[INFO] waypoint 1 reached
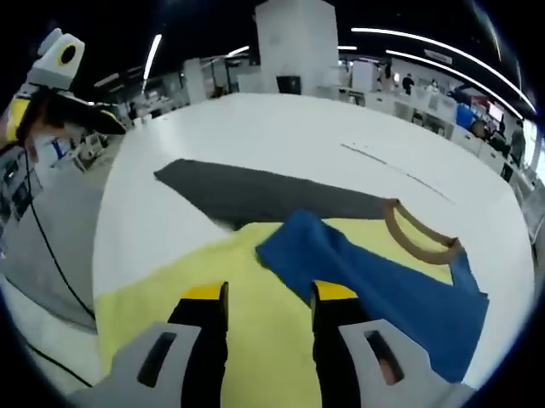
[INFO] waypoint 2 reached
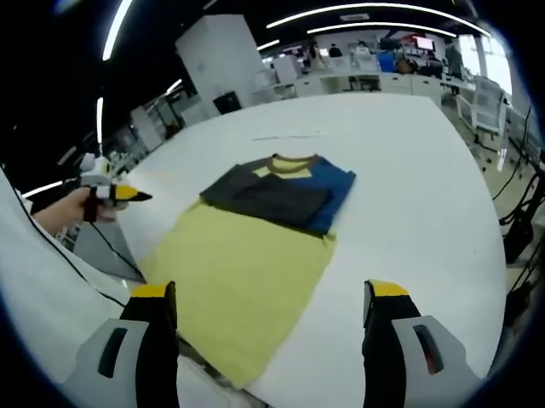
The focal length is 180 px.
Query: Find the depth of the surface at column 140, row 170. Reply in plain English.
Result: Close to 4.1 feet.
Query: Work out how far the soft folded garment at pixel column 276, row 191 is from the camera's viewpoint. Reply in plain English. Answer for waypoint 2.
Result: It's about 1.2 feet away.
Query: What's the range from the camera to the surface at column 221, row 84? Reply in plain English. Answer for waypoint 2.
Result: I'd say 8.7 feet.
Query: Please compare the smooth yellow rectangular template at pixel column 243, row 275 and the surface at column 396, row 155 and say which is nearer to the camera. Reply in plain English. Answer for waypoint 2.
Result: The smooth yellow rectangular template at pixel column 243, row 275 is nearer.
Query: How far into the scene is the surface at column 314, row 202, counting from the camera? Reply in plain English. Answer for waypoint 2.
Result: Maybe 1.0 feet.
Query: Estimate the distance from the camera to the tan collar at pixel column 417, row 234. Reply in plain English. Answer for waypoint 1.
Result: Its depth is about 0.6 feet.
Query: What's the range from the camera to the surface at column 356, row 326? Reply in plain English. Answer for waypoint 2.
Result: Roughly 0.5 feet.
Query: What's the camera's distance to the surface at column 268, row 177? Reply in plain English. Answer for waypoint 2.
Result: 1.3 feet.
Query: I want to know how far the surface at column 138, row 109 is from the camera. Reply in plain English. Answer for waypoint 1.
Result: About 12.7 feet from the camera.
